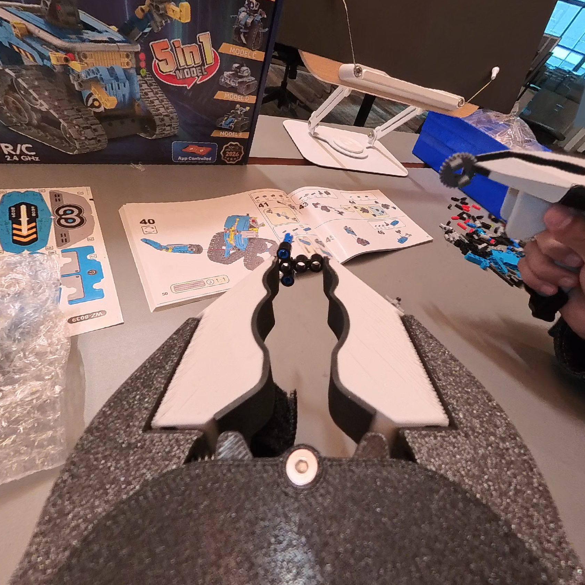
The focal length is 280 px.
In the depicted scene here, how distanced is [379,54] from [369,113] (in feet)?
9.728

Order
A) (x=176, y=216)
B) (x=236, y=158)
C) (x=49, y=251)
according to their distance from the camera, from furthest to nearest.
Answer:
(x=236, y=158)
(x=176, y=216)
(x=49, y=251)

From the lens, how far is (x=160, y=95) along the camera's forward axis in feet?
0.906

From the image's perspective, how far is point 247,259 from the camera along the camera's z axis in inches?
10.60

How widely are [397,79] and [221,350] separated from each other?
0.429 metres

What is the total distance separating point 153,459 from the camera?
0.058m

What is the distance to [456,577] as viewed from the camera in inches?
1.56

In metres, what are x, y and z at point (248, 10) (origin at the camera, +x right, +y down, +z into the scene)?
(-0.040, -0.256, 0.249)

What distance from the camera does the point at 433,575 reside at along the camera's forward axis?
40 mm

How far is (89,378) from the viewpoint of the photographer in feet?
0.583

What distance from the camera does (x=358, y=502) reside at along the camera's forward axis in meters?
0.047

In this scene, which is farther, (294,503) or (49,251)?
(49,251)

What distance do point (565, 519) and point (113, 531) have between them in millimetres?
294

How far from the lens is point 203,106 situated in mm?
301

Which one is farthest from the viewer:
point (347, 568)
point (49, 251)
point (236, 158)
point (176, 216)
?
point (236, 158)

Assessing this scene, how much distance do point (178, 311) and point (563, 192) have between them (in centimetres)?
29.3

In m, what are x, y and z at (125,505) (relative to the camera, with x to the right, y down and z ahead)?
(-0.028, 0.035, 0.049)

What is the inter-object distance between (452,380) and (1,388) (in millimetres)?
188

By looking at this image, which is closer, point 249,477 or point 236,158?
point 249,477

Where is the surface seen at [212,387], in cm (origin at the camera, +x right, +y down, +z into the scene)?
(-2.0, 2.4, 7.2)

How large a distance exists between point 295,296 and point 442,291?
7.34 inches

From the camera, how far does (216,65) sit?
274 millimetres

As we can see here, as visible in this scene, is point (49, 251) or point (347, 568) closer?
point (347, 568)
